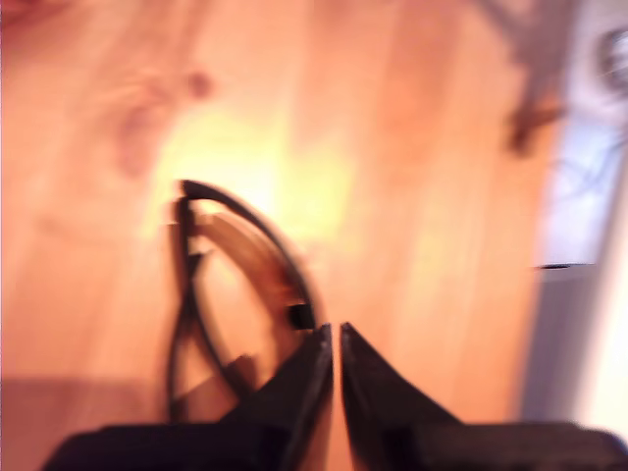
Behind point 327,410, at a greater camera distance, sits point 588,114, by seventeen centimetres.
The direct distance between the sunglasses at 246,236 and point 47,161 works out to nine centimetres.
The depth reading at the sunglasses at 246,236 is twenty-two centimetres.
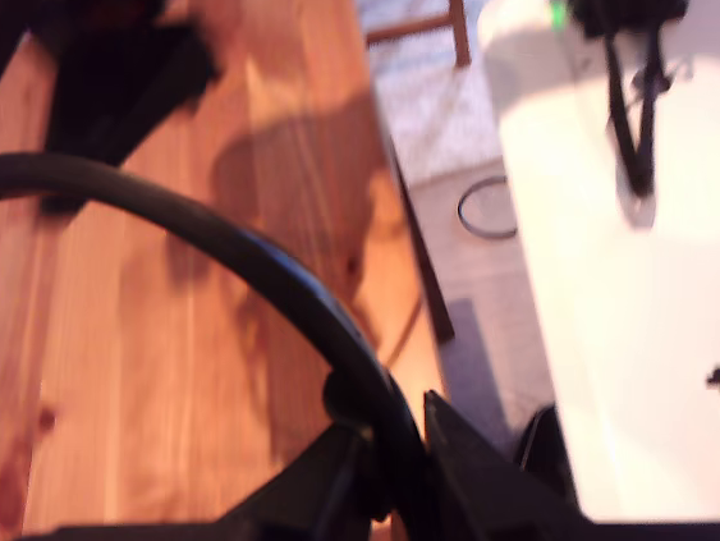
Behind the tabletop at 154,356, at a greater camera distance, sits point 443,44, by one hundred twelve centimetres.
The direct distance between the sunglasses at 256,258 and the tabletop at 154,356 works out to twenty-six centimetres.
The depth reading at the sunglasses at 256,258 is ten centimetres.
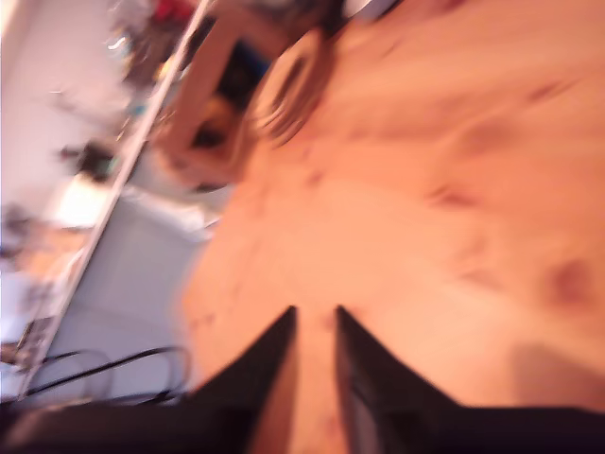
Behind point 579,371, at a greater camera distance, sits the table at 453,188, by twelve centimetres.
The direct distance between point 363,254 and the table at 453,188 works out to ten centimetres.
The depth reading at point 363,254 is thirty-nine centimetres.
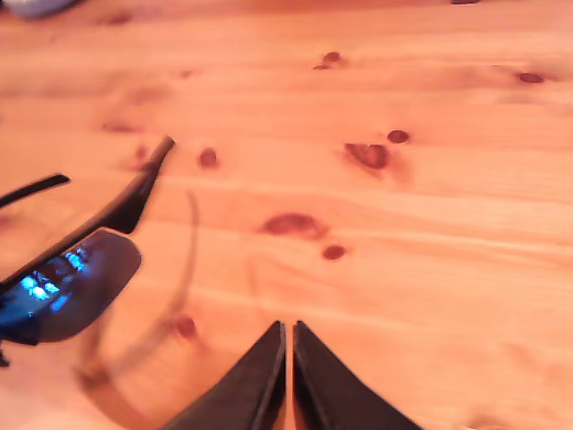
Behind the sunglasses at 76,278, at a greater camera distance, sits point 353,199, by twelve centimetres.
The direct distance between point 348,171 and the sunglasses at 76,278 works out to twenty centimetres.
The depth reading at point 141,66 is fifty-three centimetres.
